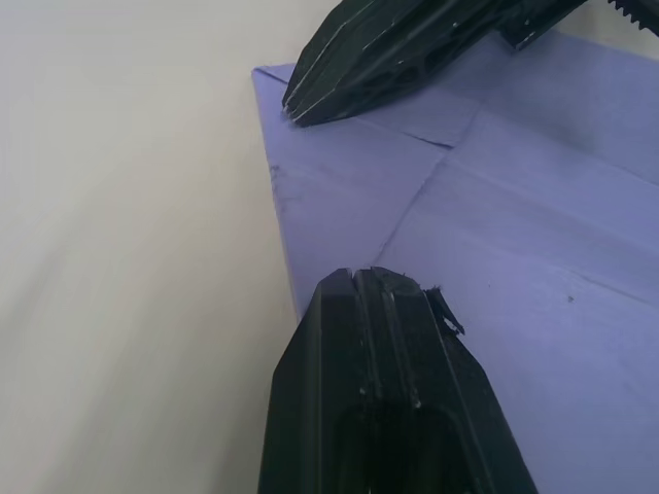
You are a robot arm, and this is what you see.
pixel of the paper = 514,216
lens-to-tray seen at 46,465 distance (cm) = not in frame
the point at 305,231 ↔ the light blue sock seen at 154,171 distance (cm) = no light blue sock in view
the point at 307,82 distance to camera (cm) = 11.8
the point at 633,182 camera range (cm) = 11.3
